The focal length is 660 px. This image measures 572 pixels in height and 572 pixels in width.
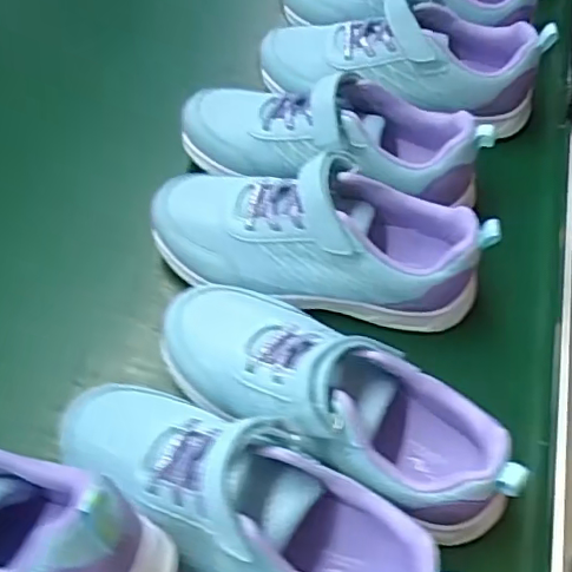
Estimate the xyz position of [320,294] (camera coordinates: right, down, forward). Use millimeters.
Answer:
(24, 6, 464)

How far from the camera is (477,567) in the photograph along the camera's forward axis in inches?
15.41

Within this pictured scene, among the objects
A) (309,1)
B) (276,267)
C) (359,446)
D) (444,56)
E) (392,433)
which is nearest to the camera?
(359,446)

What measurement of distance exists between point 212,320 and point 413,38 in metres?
0.286

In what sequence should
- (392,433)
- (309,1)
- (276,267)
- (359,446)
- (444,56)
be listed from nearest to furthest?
1. (359,446)
2. (392,433)
3. (276,267)
4. (444,56)
5. (309,1)

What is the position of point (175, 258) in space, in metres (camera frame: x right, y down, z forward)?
(-0.081, -0.020, 0.487)

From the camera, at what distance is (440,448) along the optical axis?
410mm

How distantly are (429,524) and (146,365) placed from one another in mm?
217

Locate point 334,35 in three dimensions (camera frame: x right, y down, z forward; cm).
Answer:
(4.2, -21.8, 58.3)

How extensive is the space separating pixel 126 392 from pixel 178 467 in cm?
6.9

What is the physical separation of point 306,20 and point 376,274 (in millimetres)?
311

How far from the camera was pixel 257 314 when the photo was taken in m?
0.433

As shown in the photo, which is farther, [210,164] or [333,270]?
[210,164]

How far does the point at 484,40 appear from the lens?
569mm

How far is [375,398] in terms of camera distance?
0.389 meters

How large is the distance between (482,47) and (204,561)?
46.9 centimetres

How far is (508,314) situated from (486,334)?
2.9 cm

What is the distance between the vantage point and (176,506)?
358 millimetres

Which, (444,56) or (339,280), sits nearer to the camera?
(339,280)

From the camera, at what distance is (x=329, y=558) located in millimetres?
377

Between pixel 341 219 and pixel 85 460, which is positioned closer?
pixel 85 460

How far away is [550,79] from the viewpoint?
594 mm

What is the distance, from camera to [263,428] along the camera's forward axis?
33.8cm
